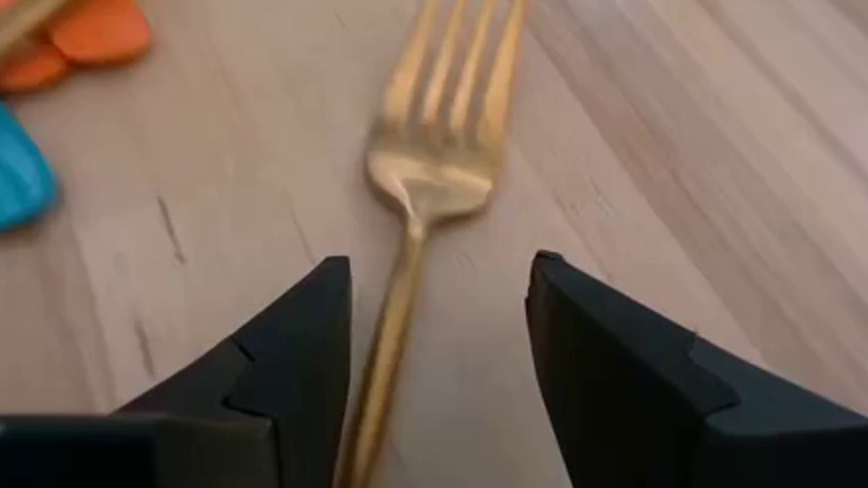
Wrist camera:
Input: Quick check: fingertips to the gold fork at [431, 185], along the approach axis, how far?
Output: Around 2.6 centimeters to go.
